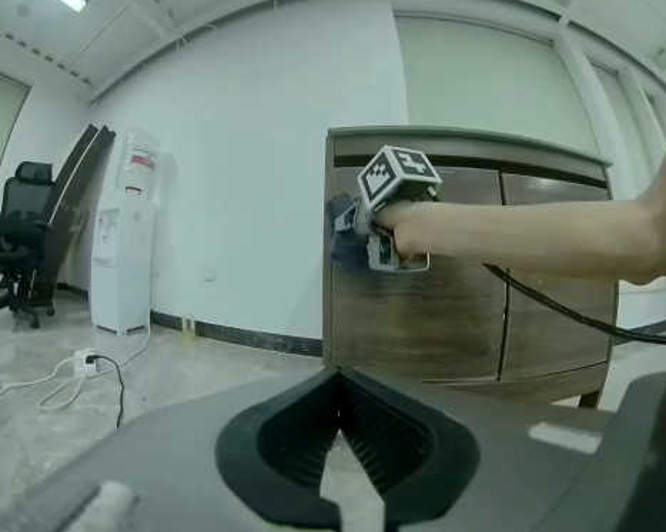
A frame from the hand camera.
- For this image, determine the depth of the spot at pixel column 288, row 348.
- Approx. 100.9cm
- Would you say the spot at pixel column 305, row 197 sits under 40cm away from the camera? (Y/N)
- N
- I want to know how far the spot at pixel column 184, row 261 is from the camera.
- Approx. 113.6cm
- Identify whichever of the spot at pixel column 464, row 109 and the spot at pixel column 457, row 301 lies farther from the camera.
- The spot at pixel column 464, row 109
